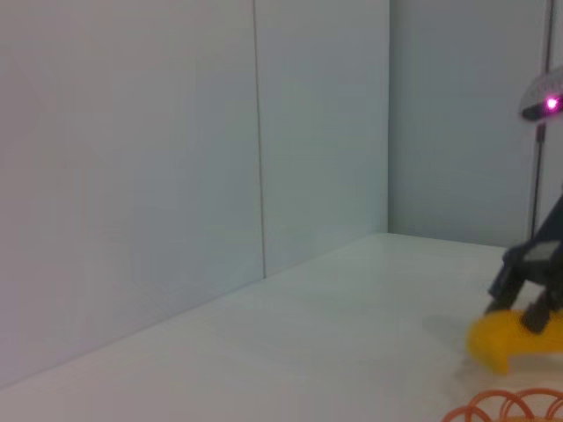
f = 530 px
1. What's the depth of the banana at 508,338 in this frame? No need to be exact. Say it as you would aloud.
Forty-three centimetres.
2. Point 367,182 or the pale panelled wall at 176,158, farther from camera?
Point 367,182.
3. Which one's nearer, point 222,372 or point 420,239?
Point 222,372.
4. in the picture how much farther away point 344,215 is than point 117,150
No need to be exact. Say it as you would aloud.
Thirty-eight centimetres.
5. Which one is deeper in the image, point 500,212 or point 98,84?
Point 500,212.
